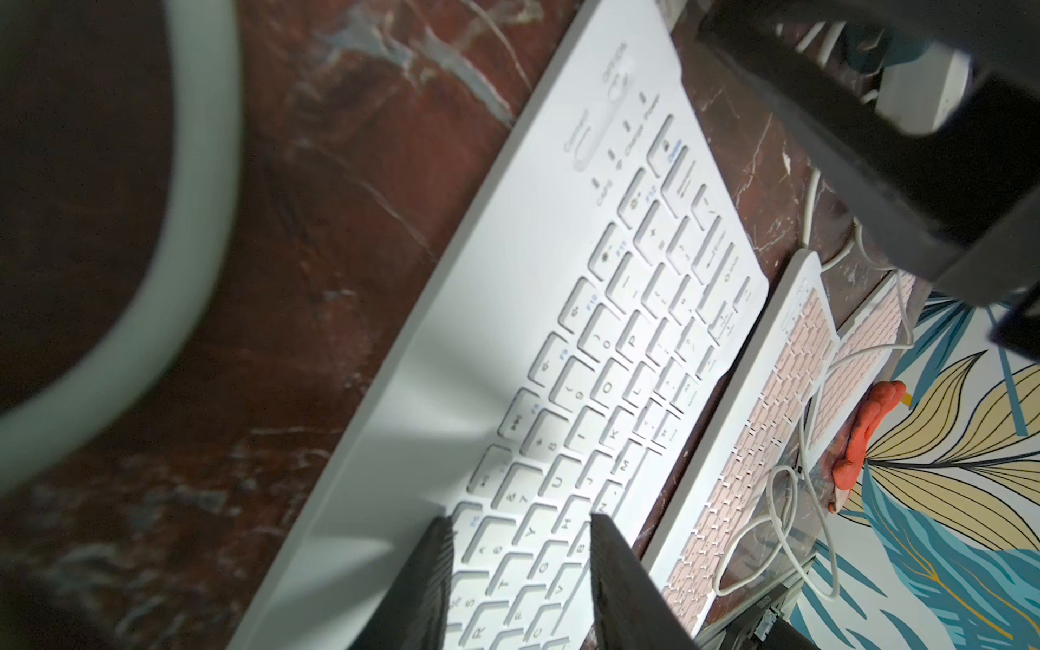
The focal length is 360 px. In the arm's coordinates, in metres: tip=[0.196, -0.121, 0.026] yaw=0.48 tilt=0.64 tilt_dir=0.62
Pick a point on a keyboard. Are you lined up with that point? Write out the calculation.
Keyboard: pixel (792, 346)
Going straight down, the gripper lands at: (492, 496)
Error right in the image ≈ 0.211 m
Error up in the image ≈ -0.013 m (as if seen from straight overhead; perspective puts the point's pixel above the landing spot)
Image right, in the arm's axes = (cos(yaw), sin(yaw)) = (cos(0.48), sin(0.48)) = (0.887, 0.462)
Image up, in the arm's axes = (-sin(yaw), cos(yaw)) = (-0.462, 0.887)
Move = error right × image right + error up × image up = 0.211 × (0.887, 0.462) + (-0.013) × (-0.462, 0.887) = (0.193, 0.086) m
New position = tip + move = (0.196, -0.121) + (0.193, 0.086) = (0.389, -0.035) m
Length of the move = √(0.193² + 0.086²) = 0.211 m
Lined up (within 0.02 m)? 0.211 ≥ 0.02, so no
